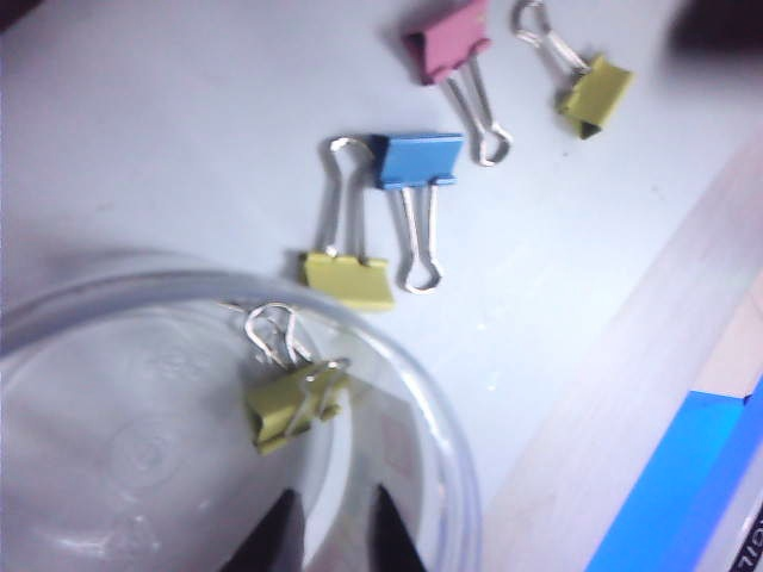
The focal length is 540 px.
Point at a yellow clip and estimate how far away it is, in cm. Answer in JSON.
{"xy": [591, 100], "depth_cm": 19.0}
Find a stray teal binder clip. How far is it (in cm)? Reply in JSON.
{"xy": [417, 161], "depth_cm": 15.6}
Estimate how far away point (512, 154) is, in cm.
18.4
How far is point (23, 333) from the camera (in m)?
0.118
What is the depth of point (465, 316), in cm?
18.1
